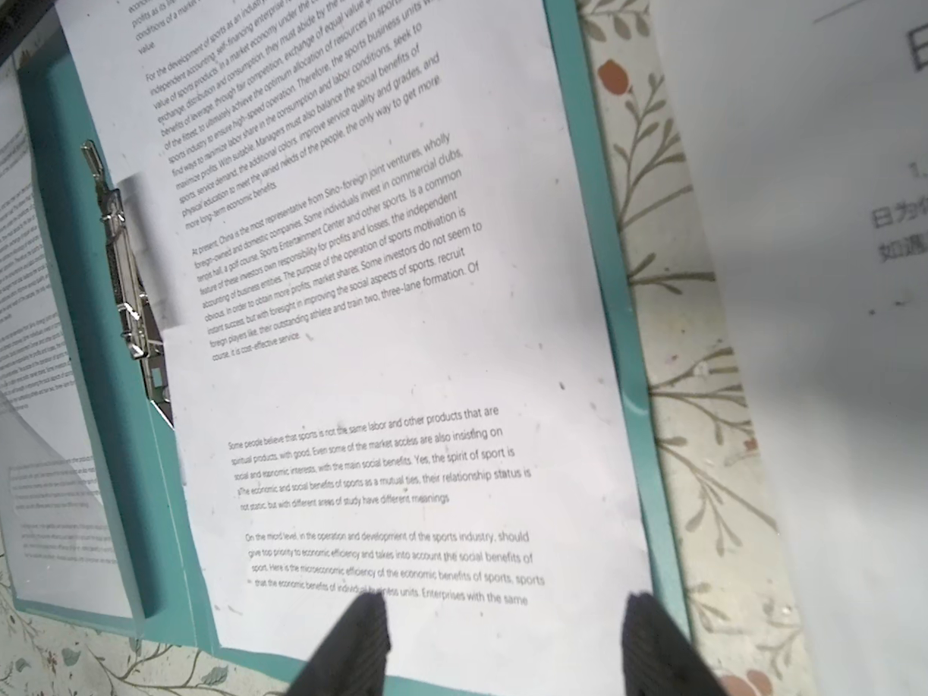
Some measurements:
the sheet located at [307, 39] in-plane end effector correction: 6.9 cm to the left and 9.2 cm up
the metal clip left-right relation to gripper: left
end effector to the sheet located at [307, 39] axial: 14.6 cm
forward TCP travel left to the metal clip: 15.6 cm
